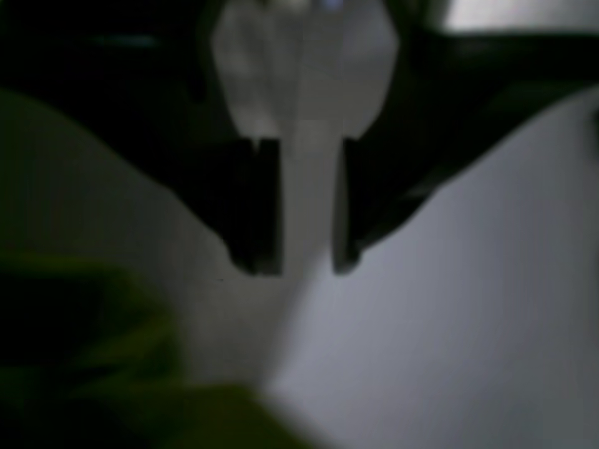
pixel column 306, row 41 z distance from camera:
18.1 cm.
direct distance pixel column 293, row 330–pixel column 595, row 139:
39.4 cm.
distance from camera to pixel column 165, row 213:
14.1 cm.
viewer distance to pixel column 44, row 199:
12.2 cm.
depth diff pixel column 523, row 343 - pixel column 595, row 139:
-7.9 cm.
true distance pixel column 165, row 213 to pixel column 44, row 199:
3.9 cm.
